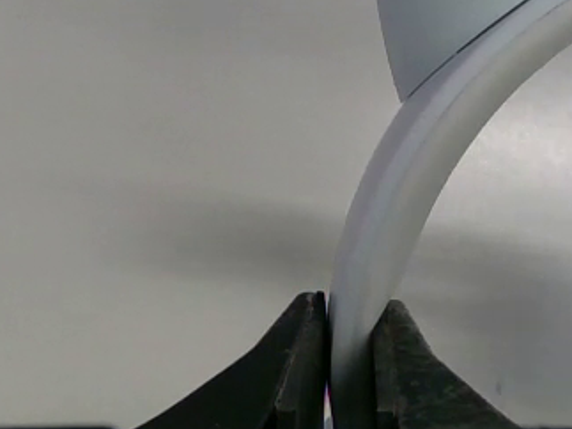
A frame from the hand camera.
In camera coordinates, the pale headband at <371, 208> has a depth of 12 centimeters.
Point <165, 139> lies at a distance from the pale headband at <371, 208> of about 22 centimeters.
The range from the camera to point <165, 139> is 33 centimeters.
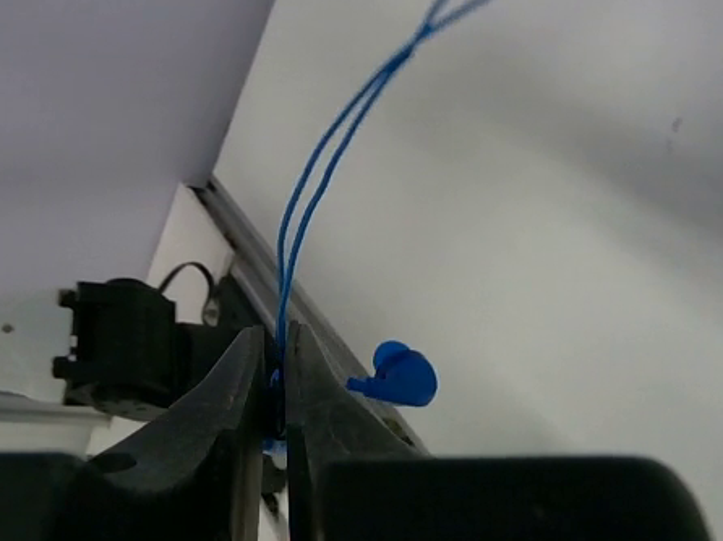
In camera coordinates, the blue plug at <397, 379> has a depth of 16 centimeters.
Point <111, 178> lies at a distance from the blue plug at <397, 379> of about 58 centimeters.
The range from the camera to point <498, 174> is 32 centimeters.
